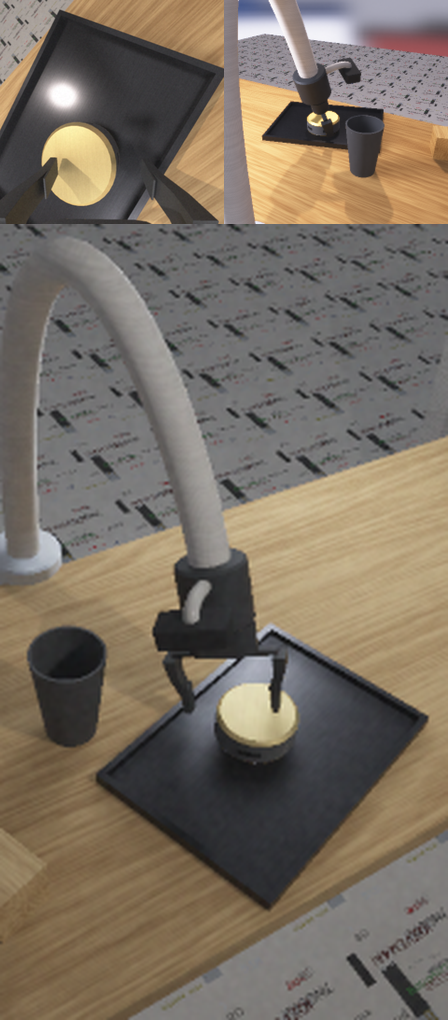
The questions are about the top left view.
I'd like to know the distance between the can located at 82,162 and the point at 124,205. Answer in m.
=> 0.076 m
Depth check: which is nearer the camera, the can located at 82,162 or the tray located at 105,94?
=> The can
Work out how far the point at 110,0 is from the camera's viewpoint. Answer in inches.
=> 7.1 in
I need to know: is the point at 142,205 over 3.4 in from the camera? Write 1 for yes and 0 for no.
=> 1
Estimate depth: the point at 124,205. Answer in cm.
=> 15.6 cm
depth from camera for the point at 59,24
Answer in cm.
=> 18.3 cm
